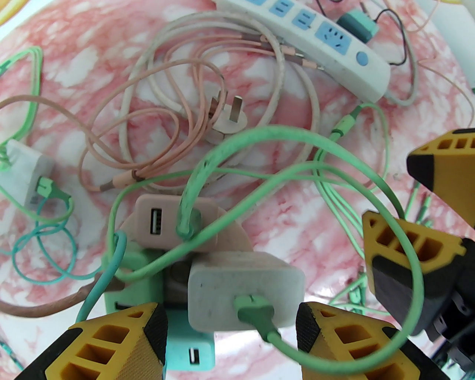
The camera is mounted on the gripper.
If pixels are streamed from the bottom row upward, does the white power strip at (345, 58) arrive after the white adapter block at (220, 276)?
yes
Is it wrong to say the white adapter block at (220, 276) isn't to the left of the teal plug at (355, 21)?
yes
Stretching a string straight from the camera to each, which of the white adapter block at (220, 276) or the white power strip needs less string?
the white adapter block
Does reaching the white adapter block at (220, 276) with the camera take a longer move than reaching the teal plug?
no
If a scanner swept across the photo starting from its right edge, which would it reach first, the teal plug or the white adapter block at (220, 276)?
the teal plug
